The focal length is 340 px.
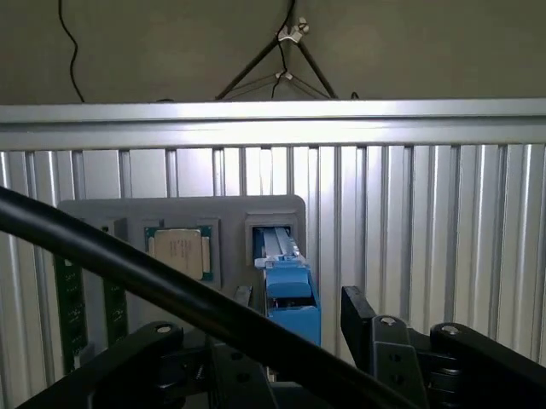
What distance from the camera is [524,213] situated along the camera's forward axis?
0.288 m

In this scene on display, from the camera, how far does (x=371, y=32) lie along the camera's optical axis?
3.566ft

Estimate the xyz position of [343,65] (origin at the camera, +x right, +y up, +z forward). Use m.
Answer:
(0.230, 0.466, 1.088)

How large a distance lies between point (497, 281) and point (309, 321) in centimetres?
25.0

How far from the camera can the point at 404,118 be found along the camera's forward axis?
28.0cm

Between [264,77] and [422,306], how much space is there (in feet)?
2.882

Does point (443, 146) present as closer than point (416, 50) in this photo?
Yes

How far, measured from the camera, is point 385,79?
3.583 feet

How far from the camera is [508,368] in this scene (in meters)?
0.079

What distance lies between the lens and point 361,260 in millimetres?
289

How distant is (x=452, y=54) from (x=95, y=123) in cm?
118.7

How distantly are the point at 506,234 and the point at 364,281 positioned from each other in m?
0.131

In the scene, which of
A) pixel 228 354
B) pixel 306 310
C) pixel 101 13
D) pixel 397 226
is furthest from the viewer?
pixel 101 13

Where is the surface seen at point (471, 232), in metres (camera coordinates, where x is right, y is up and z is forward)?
(0.172, -0.021, 0.289)

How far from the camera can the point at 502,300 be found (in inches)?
11.59

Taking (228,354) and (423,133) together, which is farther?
(423,133)

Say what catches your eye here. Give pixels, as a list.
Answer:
- black cable [171,290]

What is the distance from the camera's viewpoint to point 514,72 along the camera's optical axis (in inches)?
43.37
